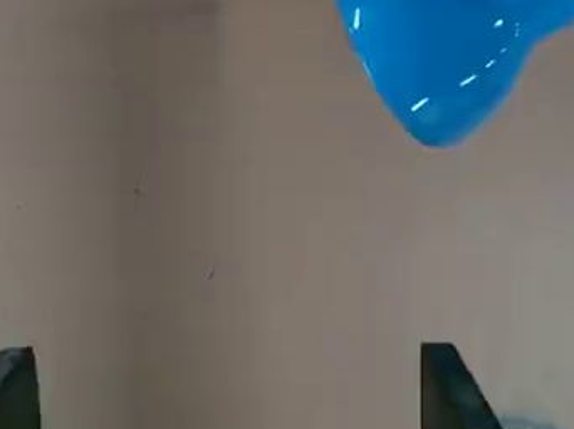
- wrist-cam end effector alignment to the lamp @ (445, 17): Right: 85 millimetres, up: 85 millimetres
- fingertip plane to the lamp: 143 millimetres
